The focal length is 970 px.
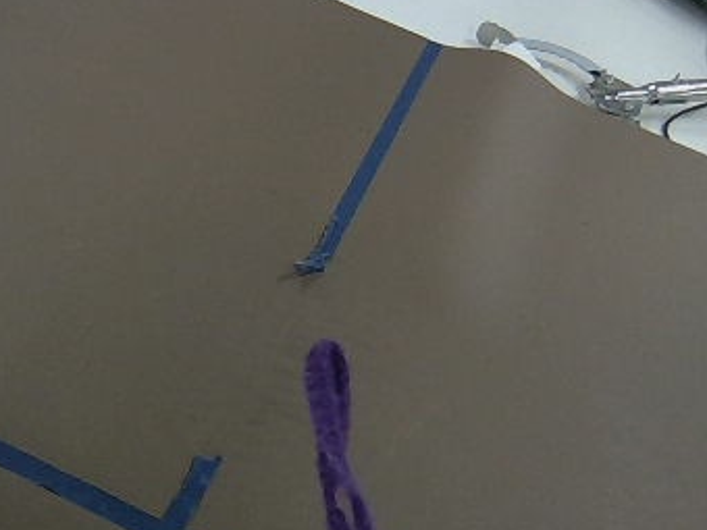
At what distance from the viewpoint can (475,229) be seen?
1.725 ft

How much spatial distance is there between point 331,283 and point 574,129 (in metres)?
0.228

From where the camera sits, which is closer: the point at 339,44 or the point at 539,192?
the point at 539,192

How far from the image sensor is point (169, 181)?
485 millimetres

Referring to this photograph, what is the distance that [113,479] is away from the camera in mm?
361

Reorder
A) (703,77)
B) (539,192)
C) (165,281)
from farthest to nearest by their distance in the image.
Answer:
(703,77)
(539,192)
(165,281)

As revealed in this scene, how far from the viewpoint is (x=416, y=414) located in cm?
42.7

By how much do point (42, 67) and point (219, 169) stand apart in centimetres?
11.6

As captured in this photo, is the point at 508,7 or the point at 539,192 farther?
the point at 508,7

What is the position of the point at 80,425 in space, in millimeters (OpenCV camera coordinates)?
(-108, 64, 373)

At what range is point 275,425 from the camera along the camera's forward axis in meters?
0.401

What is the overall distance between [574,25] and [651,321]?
0.488m

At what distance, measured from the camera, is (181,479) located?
37.0 cm

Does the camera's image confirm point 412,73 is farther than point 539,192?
Yes

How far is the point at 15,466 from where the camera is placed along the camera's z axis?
1.155ft

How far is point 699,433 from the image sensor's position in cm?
46.8

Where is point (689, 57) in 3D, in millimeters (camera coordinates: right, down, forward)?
(307, -191, 948)

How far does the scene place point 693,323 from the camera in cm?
52.2

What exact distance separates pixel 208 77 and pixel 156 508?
10.94 inches

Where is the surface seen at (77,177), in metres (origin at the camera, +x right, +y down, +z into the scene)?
(-0.135, -0.043, 0.467)

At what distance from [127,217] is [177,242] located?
2.8 centimetres

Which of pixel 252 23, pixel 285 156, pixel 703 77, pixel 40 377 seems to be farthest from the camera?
pixel 703 77

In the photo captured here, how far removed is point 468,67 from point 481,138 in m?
0.071
